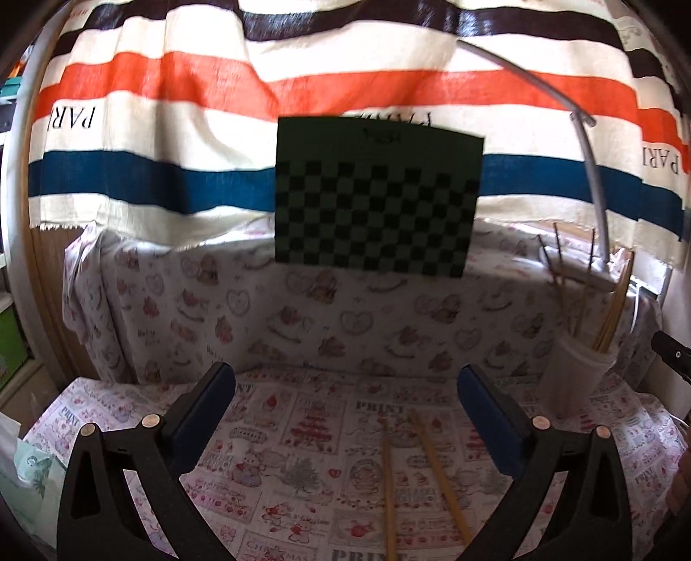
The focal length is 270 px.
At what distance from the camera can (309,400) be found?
0.873ft

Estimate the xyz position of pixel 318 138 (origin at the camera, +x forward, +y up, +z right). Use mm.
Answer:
(186, 119, -20)

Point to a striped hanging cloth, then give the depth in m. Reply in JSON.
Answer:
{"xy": [172, 129], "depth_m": 0.209}

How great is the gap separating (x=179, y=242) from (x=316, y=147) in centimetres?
19.4

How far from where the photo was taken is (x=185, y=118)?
19.8cm

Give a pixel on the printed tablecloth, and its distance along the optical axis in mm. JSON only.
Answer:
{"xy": [302, 431], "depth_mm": 227}

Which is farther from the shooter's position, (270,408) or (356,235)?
(270,408)

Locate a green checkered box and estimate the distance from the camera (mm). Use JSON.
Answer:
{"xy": [380, 202], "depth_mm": 205}

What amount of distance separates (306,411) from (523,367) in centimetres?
29.0

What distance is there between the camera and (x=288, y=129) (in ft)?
0.603

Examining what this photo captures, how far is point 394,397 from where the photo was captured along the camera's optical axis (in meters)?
0.278

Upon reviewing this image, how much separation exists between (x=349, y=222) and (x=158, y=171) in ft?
0.780

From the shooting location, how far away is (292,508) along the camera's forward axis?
0.488ft

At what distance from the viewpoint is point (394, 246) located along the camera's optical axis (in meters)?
0.221

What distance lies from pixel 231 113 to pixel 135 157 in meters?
0.128

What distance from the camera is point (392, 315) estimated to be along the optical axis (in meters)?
0.273

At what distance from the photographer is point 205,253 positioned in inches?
10.33

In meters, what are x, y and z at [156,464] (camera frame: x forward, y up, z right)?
(0.044, -0.045, -0.048)

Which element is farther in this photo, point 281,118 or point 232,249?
point 232,249

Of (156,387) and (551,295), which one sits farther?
(156,387)
